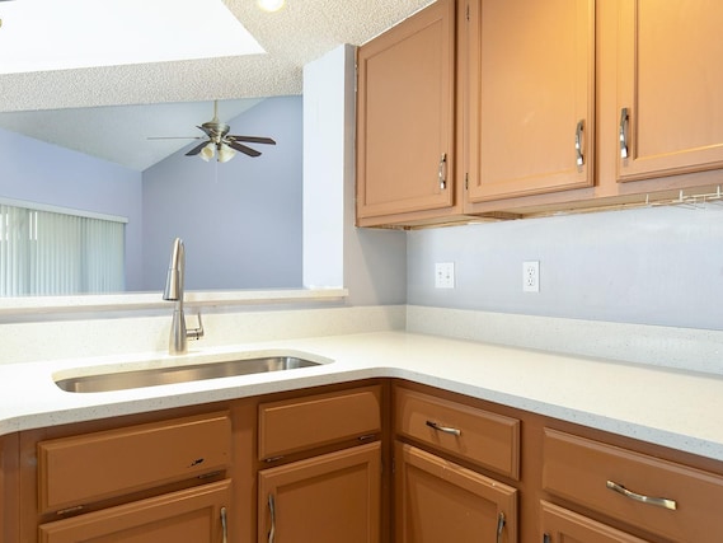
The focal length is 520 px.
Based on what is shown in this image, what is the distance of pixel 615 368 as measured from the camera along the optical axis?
141 cm

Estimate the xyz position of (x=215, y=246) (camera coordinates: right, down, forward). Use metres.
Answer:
(-1.83, -0.32, 6.55)

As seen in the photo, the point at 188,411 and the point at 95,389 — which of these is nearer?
the point at 188,411

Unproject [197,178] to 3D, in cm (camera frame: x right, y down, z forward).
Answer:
(-214, -121, 681)

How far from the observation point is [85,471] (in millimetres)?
1062

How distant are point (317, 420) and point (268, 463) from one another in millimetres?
158

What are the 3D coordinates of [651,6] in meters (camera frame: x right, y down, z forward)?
(0.67, -0.61, 1.20)

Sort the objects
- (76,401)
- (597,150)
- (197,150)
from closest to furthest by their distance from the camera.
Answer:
(76,401) < (597,150) < (197,150)

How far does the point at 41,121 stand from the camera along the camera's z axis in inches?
200

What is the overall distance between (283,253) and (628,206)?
15.4 ft

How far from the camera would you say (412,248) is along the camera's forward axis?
89.2 inches

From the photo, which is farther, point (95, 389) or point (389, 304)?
point (389, 304)

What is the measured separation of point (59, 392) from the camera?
1.17 meters

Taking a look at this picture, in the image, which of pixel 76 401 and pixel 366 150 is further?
pixel 366 150

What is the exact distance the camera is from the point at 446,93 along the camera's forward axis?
172 cm

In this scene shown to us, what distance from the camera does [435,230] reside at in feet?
7.07

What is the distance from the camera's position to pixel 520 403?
1.12 meters

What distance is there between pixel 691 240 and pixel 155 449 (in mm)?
1430

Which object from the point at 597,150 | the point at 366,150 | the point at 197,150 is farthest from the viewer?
the point at 197,150

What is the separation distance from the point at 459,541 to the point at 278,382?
598mm

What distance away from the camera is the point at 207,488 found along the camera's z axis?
3.96 feet

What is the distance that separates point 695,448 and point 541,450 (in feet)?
1.05

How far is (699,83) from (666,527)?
902 mm
